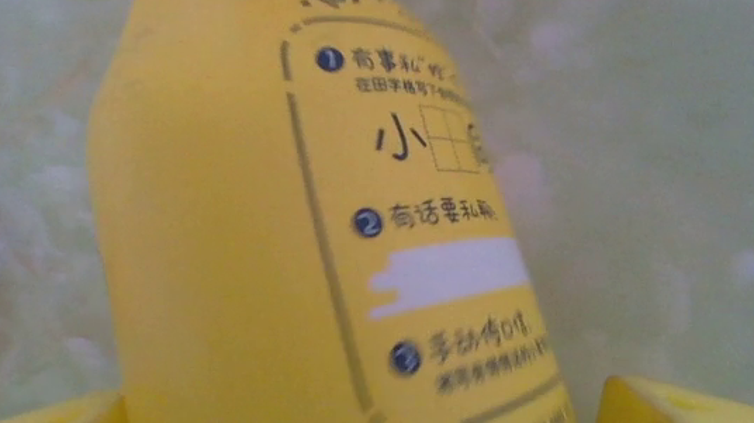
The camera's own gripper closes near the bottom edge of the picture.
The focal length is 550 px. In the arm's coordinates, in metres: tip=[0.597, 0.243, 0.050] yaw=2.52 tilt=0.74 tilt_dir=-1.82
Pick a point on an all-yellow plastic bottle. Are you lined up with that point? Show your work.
All-yellow plastic bottle: at (317, 221)
Spot straight below the gripper: (372, 407)
Error right in the image: about 0.004 m
Error up in the image: about 0.027 m
Image right, in the arm's axes = (cos(yaw), sin(yaw)) = (cos(2.52), sin(2.52)) = (-0.813, 0.582)
Image up, in the arm's axes = (-sin(yaw), cos(yaw)) = (-0.582, -0.813)
Move = error right * image right + error up * image up = 0.004 * (-0.813, 0.582) + 0.027 * (-0.582, -0.813) = (-0.019, -0.020) m
Target = tip + move = (0.597, 0.243) + (-0.019, -0.020) = (0.578, 0.223) m
Length of the move = sqrt((-0.019)^2 + (-0.020)^2) = 0.028 m
Lined up (within 0.02 m)? 0.028 >= 0.02, so no
